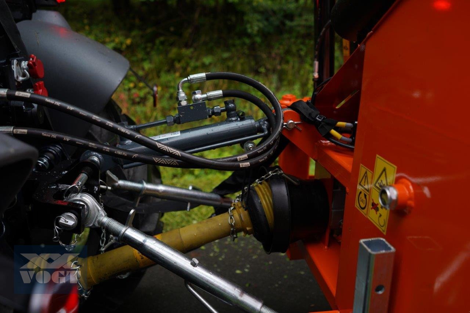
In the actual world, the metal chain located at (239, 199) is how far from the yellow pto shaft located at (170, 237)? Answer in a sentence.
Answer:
The actual distance between the metal chain located at (239, 199) and the yellow pto shaft located at (170, 237) is close to 0.22 m.
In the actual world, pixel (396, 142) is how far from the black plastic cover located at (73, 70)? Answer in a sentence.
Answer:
The actual distance between pixel (396, 142) and the black plastic cover located at (73, 70) is close to 0.96 m.
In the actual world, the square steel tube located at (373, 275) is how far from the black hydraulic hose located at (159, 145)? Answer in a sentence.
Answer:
The actual distance between the square steel tube located at (373, 275) and the black hydraulic hose located at (159, 145) is close to 0.57 m.
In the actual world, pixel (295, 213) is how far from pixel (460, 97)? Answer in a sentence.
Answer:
The actual distance between pixel (295, 213) and pixel (460, 97) is close to 0.61 m.
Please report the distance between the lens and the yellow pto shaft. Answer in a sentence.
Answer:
From the lens, the yellow pto shaft is about 1.58 m away.
